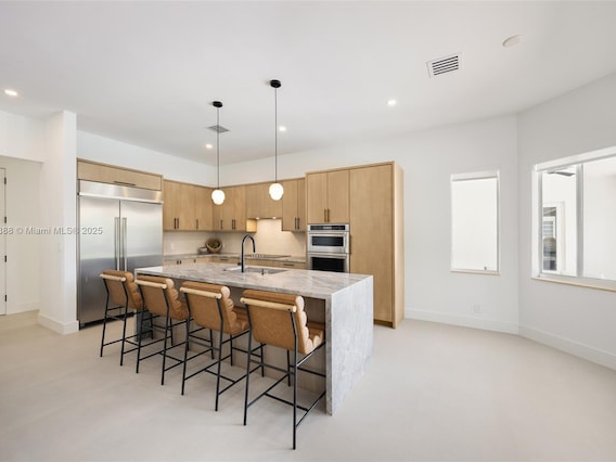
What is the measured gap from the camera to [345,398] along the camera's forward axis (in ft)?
7.55

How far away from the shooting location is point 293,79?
293cm

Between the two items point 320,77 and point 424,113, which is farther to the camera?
point 424,113

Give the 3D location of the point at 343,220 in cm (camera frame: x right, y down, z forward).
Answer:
(55, -16, 440)

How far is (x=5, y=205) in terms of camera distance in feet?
15.8

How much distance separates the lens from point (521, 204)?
12.2 feet

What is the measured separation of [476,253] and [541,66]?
2.42 m

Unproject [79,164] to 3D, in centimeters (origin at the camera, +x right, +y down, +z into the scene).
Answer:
(-323, -94, 404)

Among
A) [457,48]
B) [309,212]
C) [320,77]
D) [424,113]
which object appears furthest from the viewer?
[309,212]

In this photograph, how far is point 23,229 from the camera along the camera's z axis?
16.5 ft

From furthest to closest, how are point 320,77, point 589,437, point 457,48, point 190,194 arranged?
point 190,194, point 320,77, point 457,48, point 589,437

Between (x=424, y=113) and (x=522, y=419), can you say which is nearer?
(x=522, y=419)

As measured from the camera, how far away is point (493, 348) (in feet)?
10.8

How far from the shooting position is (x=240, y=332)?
230cm

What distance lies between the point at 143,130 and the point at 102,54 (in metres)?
2.00

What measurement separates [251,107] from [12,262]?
4997mm

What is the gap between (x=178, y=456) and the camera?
1.72 m

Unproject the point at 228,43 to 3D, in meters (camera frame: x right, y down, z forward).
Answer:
(-0.66, -1.57, 2.38)

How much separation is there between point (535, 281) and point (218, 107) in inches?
180

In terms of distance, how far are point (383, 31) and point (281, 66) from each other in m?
0.97

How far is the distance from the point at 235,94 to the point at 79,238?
2960 mm

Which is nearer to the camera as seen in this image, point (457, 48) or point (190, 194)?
point (457, 48)

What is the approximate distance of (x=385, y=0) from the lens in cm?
193
